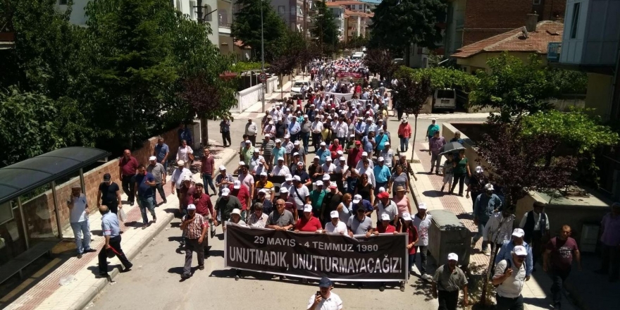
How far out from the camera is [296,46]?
55344 millimetres

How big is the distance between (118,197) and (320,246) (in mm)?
4679

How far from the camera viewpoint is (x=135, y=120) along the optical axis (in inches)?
647

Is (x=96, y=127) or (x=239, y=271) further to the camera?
(x=96, y=127)

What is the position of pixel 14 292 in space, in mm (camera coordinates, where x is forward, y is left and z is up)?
(8789, 5030, -2344)

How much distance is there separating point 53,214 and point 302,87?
100 feet

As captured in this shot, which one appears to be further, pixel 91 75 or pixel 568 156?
pixel 91 75

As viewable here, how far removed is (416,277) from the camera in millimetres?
9422

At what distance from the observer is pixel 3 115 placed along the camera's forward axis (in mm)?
13477

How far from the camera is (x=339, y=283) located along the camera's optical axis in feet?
30.1

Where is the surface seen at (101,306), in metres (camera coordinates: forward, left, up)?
(8.45, 3.41, -2.49)

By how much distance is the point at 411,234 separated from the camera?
29.4ft

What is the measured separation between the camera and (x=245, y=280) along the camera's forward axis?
30.7ft

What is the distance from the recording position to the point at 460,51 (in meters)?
41.5

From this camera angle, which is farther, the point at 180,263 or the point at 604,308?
the point at 180,263

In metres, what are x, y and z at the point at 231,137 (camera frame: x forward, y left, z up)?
(23.91, 3.64, 0.80)

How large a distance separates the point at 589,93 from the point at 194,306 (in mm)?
16450

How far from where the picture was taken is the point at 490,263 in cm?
838

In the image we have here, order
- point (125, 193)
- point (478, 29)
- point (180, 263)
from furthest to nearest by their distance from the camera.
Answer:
1. point (478, 29)
2. point (125, 193)
3. point (180, 263)

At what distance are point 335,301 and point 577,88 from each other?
21557 mm

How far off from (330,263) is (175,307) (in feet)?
8.82

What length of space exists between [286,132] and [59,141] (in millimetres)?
7595

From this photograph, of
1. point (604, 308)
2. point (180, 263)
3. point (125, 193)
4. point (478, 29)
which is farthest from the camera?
point (478, 29)
